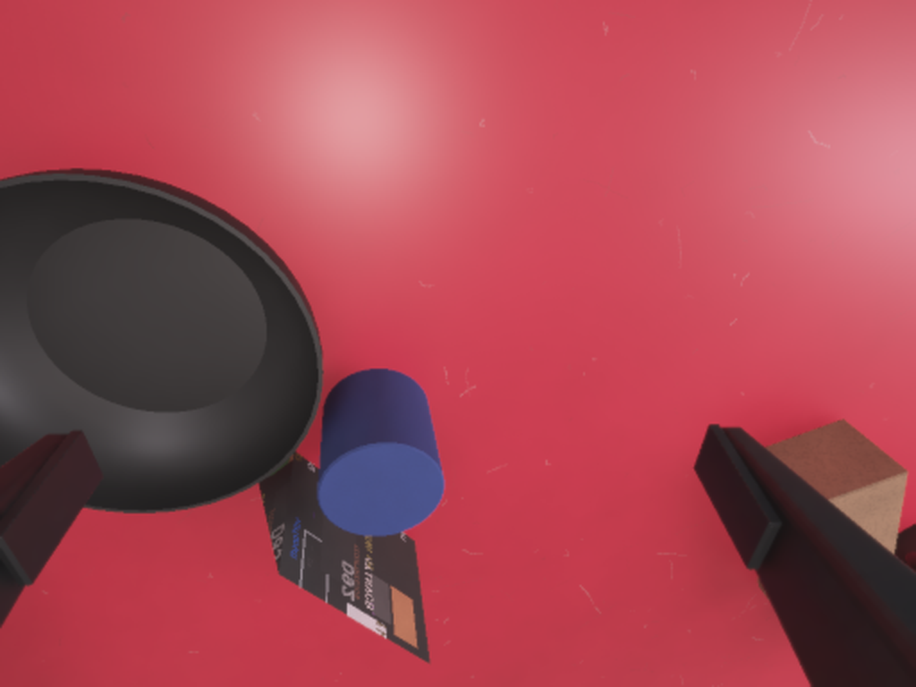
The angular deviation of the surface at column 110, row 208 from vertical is 56°.
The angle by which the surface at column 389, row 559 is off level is 90°.
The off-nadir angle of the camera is 32°.
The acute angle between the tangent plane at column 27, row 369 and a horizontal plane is 36°.
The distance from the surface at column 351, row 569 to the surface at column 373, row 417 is 7.4 cm.
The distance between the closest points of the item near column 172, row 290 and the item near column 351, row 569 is 1.9 cm.
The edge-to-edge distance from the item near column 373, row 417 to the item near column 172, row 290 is 0.9 cm.
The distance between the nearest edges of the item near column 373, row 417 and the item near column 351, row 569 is 1.8 cm.
